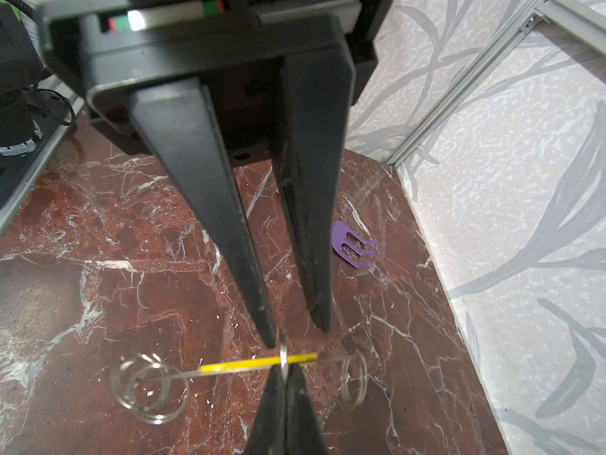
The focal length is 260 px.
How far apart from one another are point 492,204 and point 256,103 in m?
0.618

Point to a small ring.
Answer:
(283, 349)

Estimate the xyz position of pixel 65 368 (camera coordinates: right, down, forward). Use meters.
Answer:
(-0.227, 0.125, 0.223)

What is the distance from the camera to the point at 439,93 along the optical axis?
67.0 cm

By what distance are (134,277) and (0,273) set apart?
0.120 metres

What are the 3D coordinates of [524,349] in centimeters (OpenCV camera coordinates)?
(37.4, 19.4, 46.7)

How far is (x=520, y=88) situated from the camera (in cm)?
55.1

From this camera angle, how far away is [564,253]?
450 millimetres

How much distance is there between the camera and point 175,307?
29.6 cm

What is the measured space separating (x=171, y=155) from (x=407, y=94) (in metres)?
0.726

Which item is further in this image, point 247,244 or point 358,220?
point 358,220

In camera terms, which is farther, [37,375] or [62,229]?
[62,229]

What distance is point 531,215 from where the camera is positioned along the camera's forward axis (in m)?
0.498

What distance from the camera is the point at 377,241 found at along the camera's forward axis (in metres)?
0.546

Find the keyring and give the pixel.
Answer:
(235, 364)

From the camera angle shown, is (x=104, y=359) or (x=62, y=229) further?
(x=62, y=229)

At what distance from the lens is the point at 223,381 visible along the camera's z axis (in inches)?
11.11

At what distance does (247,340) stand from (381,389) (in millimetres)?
208

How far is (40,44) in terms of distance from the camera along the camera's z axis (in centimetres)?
6.1
